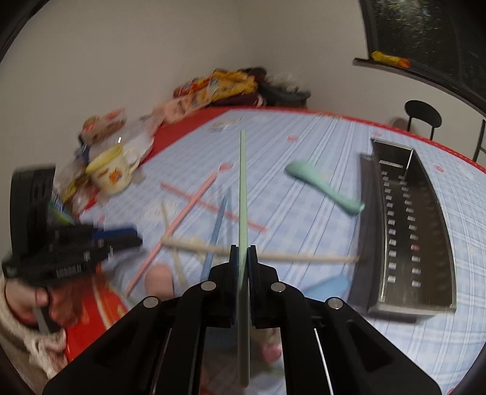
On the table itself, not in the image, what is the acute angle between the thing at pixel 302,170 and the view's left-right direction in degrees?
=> around 59°
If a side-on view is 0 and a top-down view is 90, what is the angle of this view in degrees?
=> around 41°
